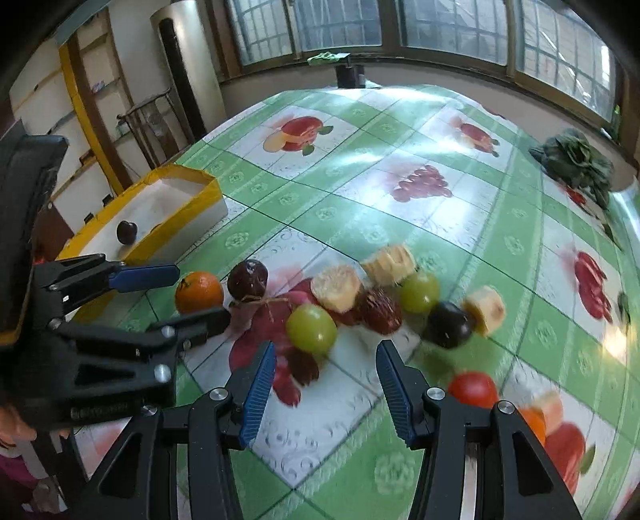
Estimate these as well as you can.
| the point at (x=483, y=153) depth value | 0.270 m |
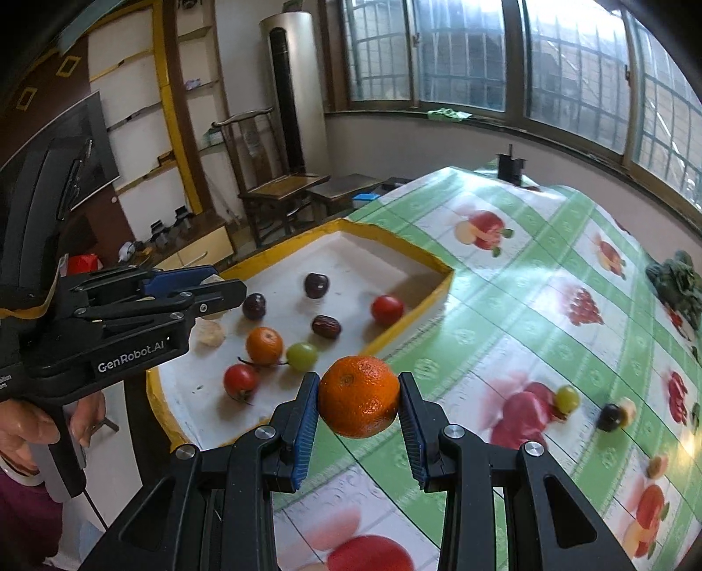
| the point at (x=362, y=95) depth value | 1.595 m |
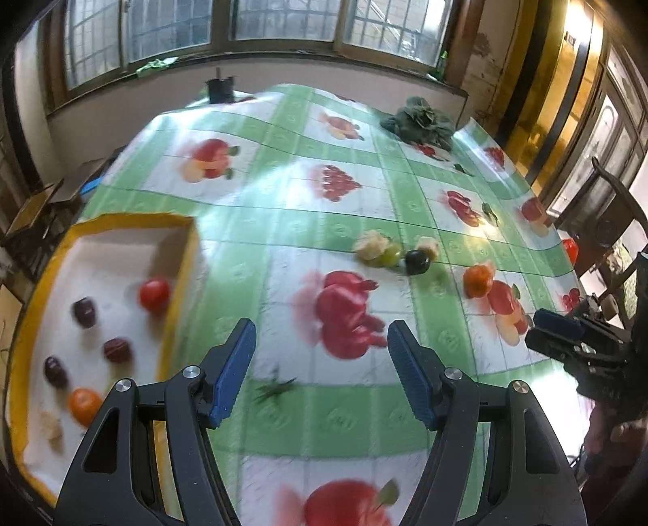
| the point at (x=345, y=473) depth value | 0.132 m |
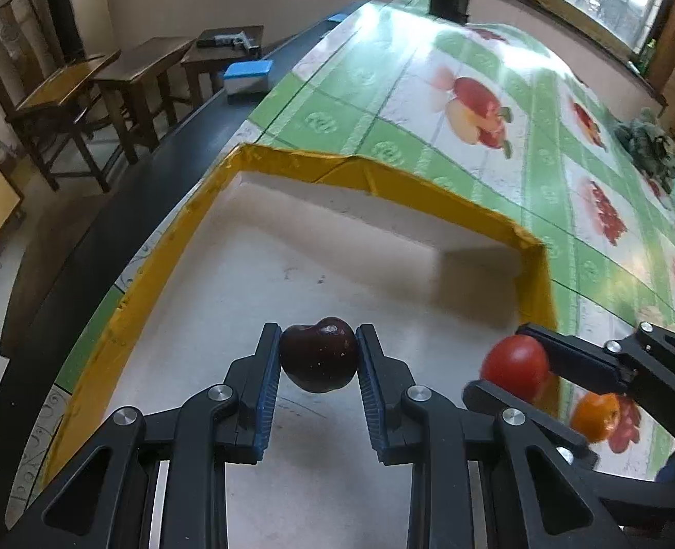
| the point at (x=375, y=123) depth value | 0.216 m |
